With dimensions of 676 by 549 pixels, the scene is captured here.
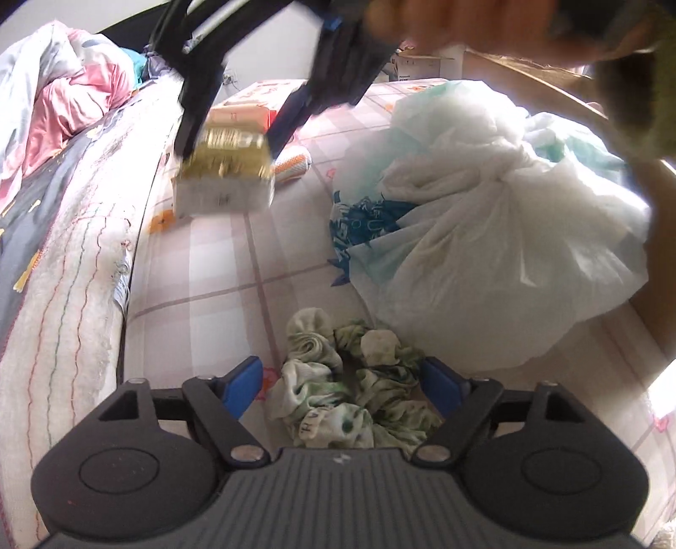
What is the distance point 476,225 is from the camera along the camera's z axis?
14.6 cm

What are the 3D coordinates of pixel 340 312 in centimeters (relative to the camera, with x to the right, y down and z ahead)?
(-0.2, 1.6, 20.4)

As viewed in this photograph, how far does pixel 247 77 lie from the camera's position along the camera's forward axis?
4.816ft

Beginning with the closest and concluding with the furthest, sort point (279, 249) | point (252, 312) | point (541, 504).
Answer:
point (541, 504) → point (252, 312) → point (279, 249)

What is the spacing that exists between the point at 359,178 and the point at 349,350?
15.4cm

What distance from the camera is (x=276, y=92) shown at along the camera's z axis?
36.2cm

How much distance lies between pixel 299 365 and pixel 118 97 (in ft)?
3.328

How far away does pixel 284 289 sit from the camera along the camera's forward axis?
21.9 cm

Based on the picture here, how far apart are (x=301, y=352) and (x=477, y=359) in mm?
92

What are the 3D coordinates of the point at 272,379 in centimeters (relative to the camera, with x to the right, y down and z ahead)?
(-4.1, 5.4, 17.8)

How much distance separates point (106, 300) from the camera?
168 millimetres

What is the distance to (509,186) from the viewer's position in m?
0.141

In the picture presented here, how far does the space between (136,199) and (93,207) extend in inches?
2.25

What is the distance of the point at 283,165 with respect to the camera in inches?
10.78

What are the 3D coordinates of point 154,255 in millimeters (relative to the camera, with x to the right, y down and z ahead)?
(-167, -29, 244)

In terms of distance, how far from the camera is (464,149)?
158 mm

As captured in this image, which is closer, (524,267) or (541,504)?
(541,504)

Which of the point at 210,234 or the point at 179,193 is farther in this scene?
the point at 210,234

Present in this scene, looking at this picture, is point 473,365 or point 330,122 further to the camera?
point 330,122

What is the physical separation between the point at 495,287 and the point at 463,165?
7.4cm

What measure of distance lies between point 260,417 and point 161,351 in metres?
0.087

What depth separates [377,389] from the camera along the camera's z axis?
5.51 inches

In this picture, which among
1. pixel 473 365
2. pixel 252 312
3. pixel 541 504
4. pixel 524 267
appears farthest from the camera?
pixel 252 312
